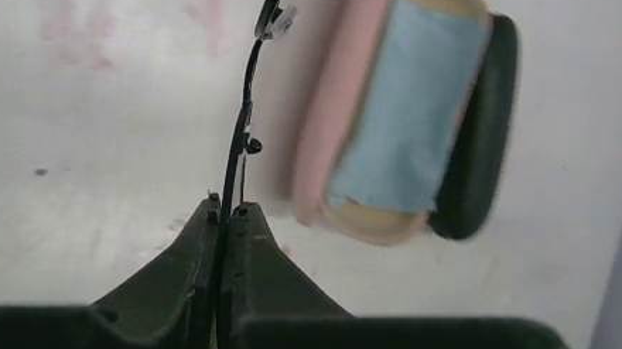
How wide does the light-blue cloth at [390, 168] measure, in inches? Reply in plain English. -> The light-blue cloth at [390, 168] has a width of 2.2 in.
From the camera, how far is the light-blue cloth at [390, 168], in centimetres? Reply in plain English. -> The depth of the light-blue cloth at [390, 168] is 32.2 cm.
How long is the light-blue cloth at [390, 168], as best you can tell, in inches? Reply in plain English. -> The longest visible dimension of the light-blue cloth at [390, 168] is 4.8 in.
